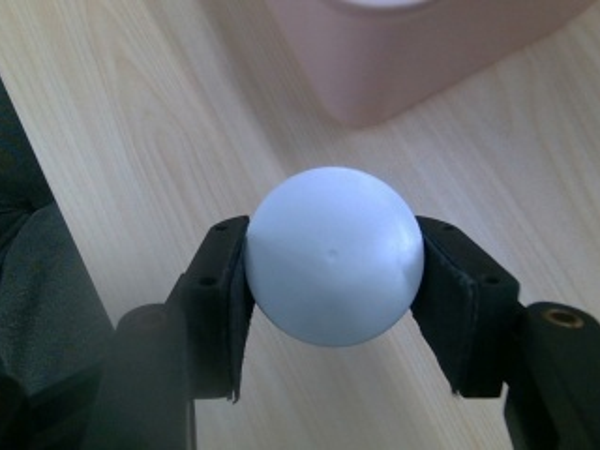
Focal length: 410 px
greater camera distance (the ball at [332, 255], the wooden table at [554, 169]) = the wooden table
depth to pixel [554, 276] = 20.8 centimetres
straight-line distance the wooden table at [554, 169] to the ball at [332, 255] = 17.7 centimetres
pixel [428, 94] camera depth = 20.7 centimetres
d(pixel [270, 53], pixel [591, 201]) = 18.5 centimetres
